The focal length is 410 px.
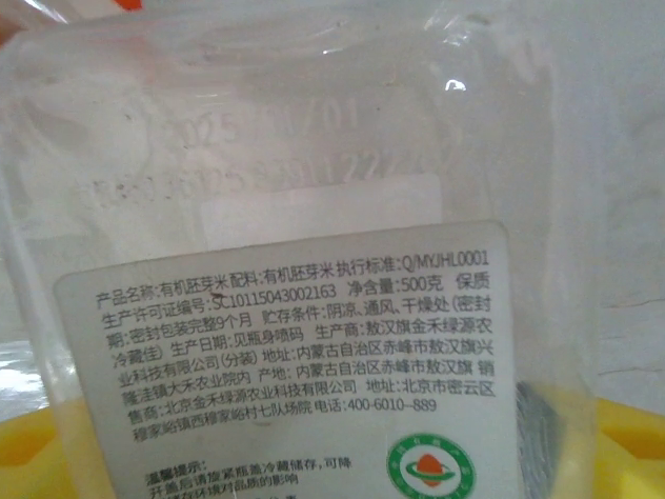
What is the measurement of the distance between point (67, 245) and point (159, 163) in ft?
0.16

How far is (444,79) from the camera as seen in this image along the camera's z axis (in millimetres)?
142

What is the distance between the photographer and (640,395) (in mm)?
151

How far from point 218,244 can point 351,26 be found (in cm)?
8.9

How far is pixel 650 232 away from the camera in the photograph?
0.14 metres

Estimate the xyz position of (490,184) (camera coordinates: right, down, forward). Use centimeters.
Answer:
(5.5, -2.3, 14.5)

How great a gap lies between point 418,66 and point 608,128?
6.8 centimetres

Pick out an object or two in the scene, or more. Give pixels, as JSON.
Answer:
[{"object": "clear plastic container", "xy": [311, 260]}]

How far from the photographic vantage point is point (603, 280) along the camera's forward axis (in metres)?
0.15

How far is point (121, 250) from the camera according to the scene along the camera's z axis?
0.15 metres

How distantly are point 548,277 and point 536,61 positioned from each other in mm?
75

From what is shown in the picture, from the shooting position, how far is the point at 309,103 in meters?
0.14

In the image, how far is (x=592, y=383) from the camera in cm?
15.1

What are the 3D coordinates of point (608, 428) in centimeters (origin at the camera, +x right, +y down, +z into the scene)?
(4.6, 3.0, 6.9)

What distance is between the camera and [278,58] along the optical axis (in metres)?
0.14
